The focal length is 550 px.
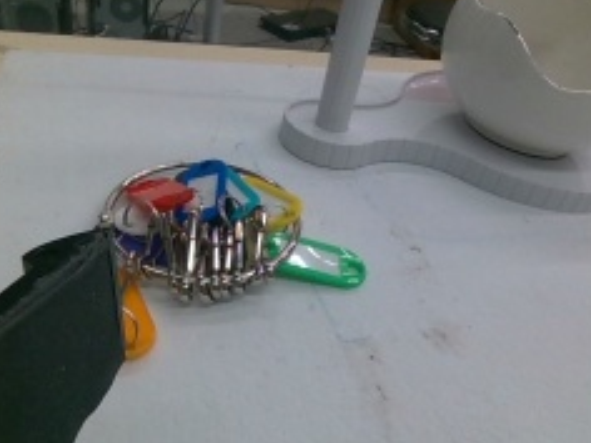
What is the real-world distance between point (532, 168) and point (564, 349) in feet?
0.44

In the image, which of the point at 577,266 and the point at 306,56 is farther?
the point at 306,56

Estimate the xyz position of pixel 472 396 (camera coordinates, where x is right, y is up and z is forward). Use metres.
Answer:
(0.068, -0.067, 0.204)

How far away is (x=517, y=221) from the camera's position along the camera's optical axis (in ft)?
1.01

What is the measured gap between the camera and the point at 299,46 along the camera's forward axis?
7.230 feet

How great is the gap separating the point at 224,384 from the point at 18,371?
132 mm

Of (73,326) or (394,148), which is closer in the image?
(73,326)

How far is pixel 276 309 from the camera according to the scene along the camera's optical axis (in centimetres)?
22.2

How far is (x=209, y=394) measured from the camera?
186mm

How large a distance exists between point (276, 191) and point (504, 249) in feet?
0.41

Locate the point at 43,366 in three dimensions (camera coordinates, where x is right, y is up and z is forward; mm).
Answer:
(-32, -18, 70)

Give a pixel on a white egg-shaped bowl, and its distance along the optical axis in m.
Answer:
[557, 48], 0.376 m

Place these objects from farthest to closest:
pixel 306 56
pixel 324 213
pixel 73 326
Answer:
pixel 306 56 → pixel 324 213 → pixel 73 326

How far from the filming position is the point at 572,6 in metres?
0.36

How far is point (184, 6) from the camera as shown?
2.21 m

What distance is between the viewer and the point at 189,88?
35.6 cm

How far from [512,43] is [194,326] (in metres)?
0.22

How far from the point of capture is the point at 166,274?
21.4cm
